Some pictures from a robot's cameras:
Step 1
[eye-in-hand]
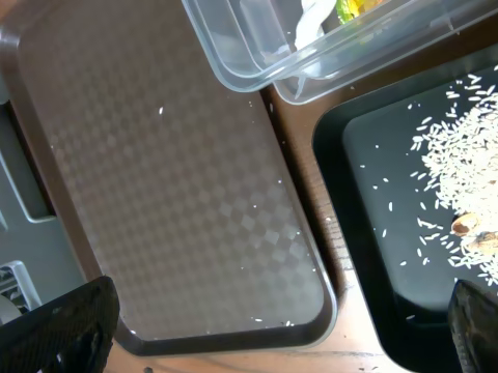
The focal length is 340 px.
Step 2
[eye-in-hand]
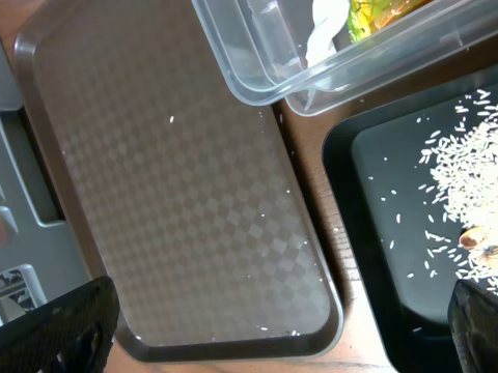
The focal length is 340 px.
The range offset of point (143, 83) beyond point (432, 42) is 13.1 centimeters.
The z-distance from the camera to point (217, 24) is 16.6 centimeters.
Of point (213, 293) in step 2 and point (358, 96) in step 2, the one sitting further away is point (213, 293) in step 2.
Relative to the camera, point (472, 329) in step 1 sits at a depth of 7.9 centimeters.
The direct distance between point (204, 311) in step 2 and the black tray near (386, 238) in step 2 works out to 20.4 centimeters.
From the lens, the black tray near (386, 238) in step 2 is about 24.2 centimeters away.
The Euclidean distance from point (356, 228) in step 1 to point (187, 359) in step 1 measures 25.8 centimeters.
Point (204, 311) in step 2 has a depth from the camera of 35.2 centimeters.
